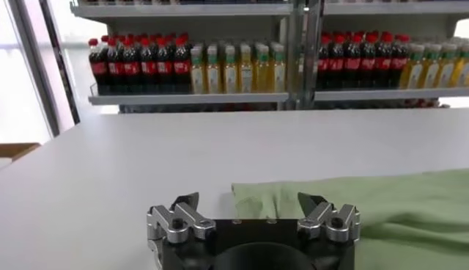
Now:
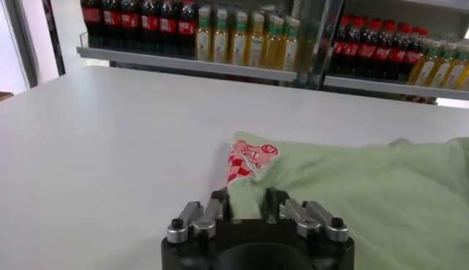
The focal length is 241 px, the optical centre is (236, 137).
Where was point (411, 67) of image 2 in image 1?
[399, 72]
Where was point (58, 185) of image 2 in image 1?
[61, 220]
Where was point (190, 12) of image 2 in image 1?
[183, 53]
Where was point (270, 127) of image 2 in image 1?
[244, 151]
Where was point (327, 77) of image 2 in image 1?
[317, 93]
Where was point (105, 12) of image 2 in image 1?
[109, 64]
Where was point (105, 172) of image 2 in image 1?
[98, 205]
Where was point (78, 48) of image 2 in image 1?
[89, 97]
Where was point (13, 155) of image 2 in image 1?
[29, 200]
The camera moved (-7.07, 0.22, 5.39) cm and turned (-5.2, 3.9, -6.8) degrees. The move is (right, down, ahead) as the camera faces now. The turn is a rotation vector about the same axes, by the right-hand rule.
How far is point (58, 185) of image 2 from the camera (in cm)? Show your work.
Match in image 1: (61, 220)
Lens distortion: small
Without the rotation = (61, 220) rotated by (5.2, -3.9, 6.8) degrees = (31, 177)
Shift in x = 31 - 58 = -27 px
Pixels from centre = 31 - 236 = -205 px
Depth = (focal length * move right - pixels from centre * move ahead) / shift = (241 * (-7.07) - (-205) * 5.39) / (-27) = (-1703.87 - (-1104.95)) / (-27) = -598.92 / (-27) = 22.2 cm
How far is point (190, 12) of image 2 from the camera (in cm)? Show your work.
Match in image 1: (183, 53)
Lens distortion: small
Without the rotation = (183, 53) rotated by (5.2, -3.9, 6.8) degrees = (175, 19)
Shift in x = 175 - 190 = -15 px
Pixels from centre = 175 - 236 = -61 px
Depth = (focal length * move right - pixels from centre * move ahead) / shift = (241 * (-7.07) - (-61) * 5.39) / (-15) = (-1703.87 - (-328.79)) / (-15) = -1375.08 / (-15) = 91.7 cm
